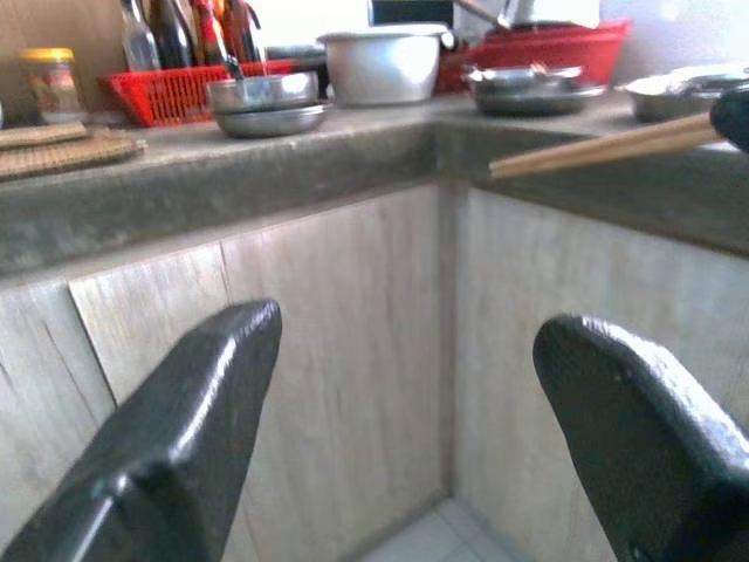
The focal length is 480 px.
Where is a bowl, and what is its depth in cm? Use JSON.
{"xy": [380, 64], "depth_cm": 78.8}
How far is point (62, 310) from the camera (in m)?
0.470
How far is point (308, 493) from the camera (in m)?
0.766
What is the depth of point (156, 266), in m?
0.501
